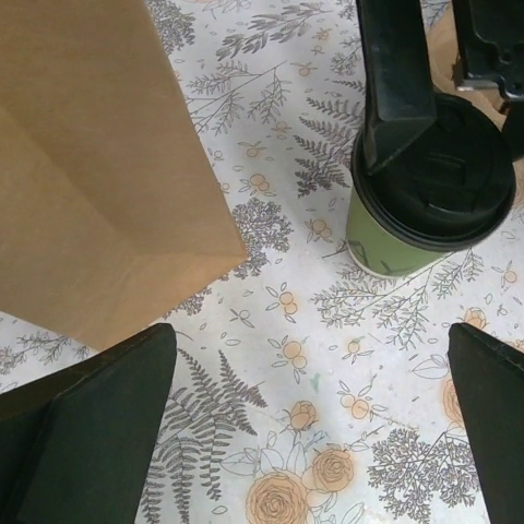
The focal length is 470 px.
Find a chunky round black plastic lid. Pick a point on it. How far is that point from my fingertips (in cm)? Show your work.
Where the fingertips would meet: pixel (314, 326), depth ≈ 14.9 cm
Chunky round black plastic lid: pixel (439, 195), depth ≈ 22.8 cm
Forward = object depth − fingertip depth = 22.8 − 14.9 = 7.9 cm
Right of the fingertips ≈ 6.0 cm
Down from the fingertips ≈ -5.3 cm
Total distance = √(forward² + right² + down²) = √(7.9² + 6.0² + (-5.3)²) = 11.2 cm
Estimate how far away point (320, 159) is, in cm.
37.1
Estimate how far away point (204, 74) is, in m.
0.387
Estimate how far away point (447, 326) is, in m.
0.340
